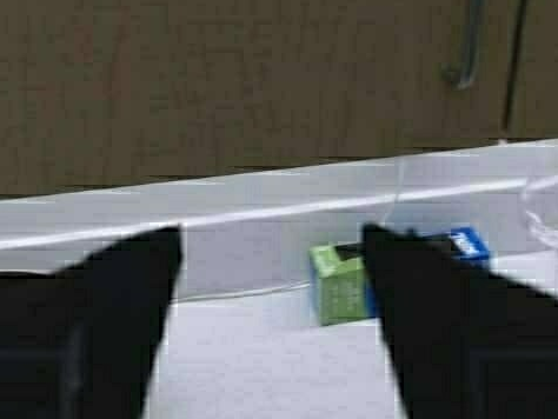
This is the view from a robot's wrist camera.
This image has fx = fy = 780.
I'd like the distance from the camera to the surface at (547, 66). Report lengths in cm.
That's 43.2 cm.
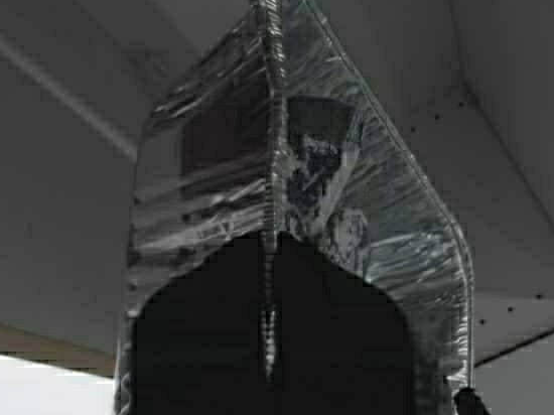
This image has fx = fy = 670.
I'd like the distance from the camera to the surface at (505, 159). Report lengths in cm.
That's 81.6 cm.
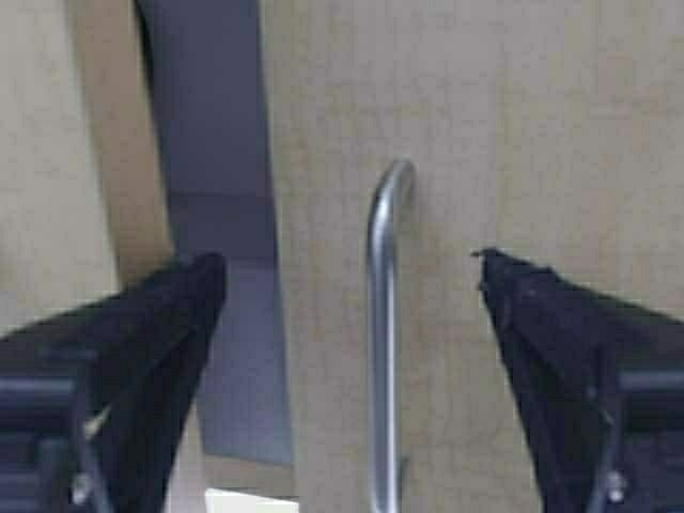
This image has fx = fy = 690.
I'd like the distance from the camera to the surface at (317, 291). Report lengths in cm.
That's 19.8 cm.
